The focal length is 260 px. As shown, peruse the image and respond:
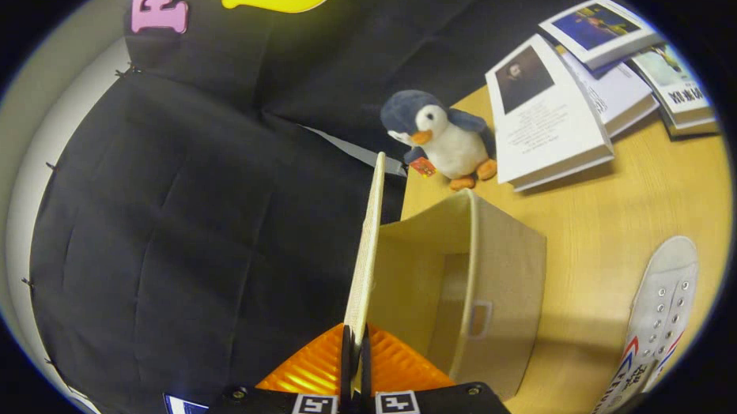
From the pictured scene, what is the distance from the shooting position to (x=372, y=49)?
0.56 m

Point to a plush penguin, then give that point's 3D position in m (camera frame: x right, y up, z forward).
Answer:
(444, 136), at (0.123, 0.132, 0.396)

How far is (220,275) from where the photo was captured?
75.6cm

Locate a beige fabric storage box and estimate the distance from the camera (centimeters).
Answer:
[502, 297], 20.5 centimeters

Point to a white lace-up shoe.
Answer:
[655, 321]

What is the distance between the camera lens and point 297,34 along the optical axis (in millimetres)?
547

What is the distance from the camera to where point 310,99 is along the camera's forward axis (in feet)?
2.74

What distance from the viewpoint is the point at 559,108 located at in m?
0.23

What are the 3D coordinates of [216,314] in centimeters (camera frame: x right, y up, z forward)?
(-52.1, -41.7, 70.8)

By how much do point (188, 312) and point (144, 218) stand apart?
41.5cm

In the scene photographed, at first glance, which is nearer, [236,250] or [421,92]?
[421,92]

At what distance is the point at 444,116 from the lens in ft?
1.22

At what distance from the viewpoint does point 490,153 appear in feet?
1.46

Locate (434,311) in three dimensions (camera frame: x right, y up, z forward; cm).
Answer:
(11.4, -20.1, 39.6)

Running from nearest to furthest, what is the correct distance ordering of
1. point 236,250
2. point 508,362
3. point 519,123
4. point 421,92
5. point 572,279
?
point 508,362 → point 572,279 → point 519,123 → point 421,92 → point 236,250

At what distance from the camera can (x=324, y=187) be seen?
1003 mm

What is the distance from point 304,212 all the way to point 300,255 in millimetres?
187

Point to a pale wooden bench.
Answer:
(602, 236)

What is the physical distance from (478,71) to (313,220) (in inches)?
31.31

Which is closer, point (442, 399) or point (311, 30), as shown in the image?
point (442, 399)

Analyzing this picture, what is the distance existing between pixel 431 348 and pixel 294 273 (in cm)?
64.0
